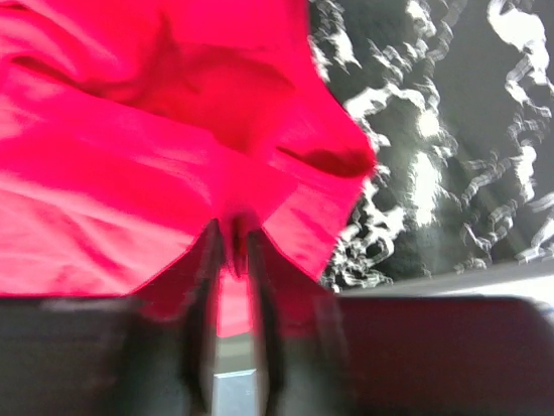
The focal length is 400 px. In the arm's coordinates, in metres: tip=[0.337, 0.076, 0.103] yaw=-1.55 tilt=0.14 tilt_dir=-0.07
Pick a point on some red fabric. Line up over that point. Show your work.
Red fabric: pixel (118, 93)
Spot straight below the gripper: (232, 146)
Gap right in the image ≈ -0.055 m
Gap up in the image ≈ 0.018 m
Image right, in the arm's axes = (cos(yaw), sin(yaw)) = (cos(-1.55), sin(-1.55)) = (0.021, -1.000)
Image up, in the arm's axes = (-sin(yaw), cos(yaw)) = (1.000, 0.021)
Move = gap right · image right + gap up · image up = -0.055 · (0.021, -1.000) + 0.018 · (1.000, 0.021) = (0.017, 0.055) m
New position = tip + move = (0.337, 0.076) + (0.017, 0.055) = (0.354, 0.131) m
Length of the move = √(0.017² + 0.055²) = 0.058 m
Already lined up (within 0.02 m)? 0.058 ≥ 0.02, so no
